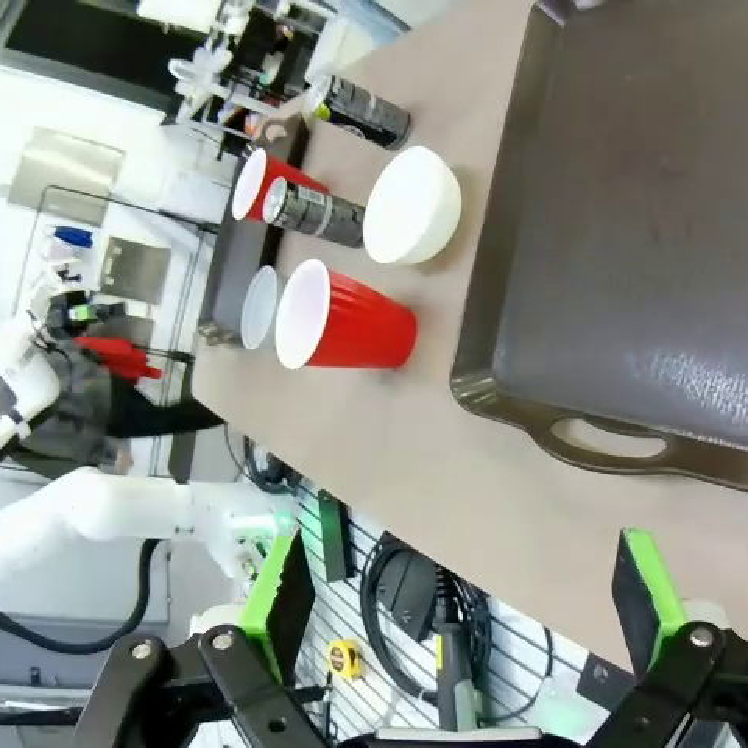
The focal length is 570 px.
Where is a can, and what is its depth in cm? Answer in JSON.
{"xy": [340, 102], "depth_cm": 54.8}
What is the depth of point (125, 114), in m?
2.929
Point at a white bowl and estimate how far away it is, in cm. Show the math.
Pixel: (416, 201)
Endpoints: (387, 263), (439, 158)
Apparent size = √((439 - 387)² + (263 - 158)²) = 117 px
True size ≈ 10.6 cm
Depth = focal length · true size / apparent size = 570 · 10.6 / 117 = 51.6 cm
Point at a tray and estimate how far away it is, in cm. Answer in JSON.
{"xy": [661, 292], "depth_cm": 34.3}
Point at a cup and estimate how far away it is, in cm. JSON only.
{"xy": [332, 320], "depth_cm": 46.3}
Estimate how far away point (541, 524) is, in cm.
39.3
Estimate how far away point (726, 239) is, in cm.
31.1
